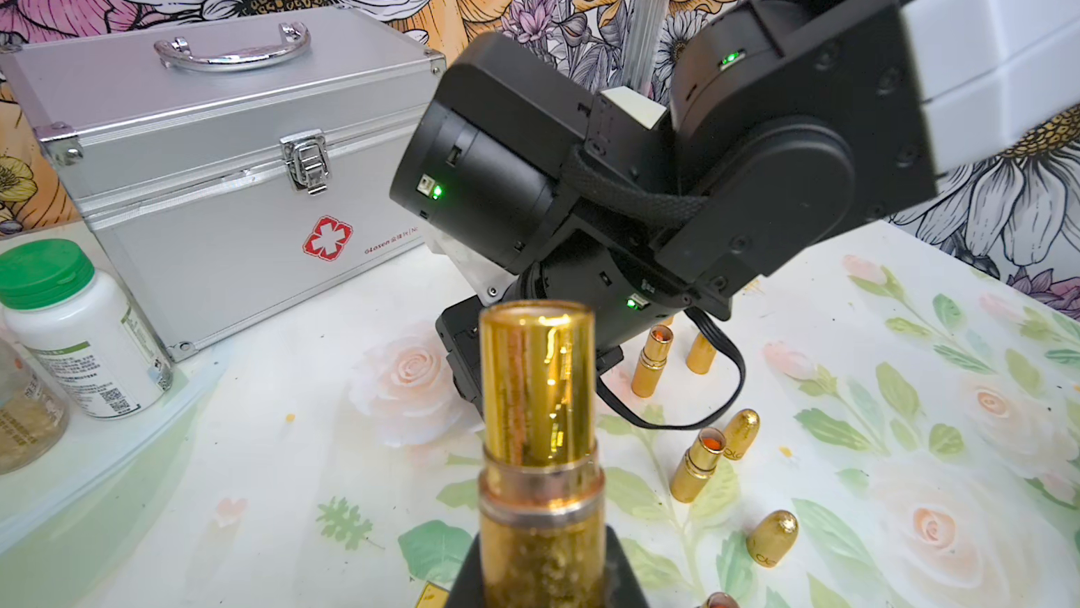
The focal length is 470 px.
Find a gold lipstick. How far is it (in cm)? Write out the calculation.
Location: (542, 480)
Opposite edges: (481, 513), (603, 510)
Apparent size = √((603 - 481)² + (513 - 510)²) = 122 px
Actual size ≈ 1.8 cm
Depth = focal length × actual size / apparent size = 470 × 1.8 / 122 = 6.9 cm
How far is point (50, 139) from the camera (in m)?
0.239
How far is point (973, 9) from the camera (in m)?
0.114
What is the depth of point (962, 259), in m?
0.597
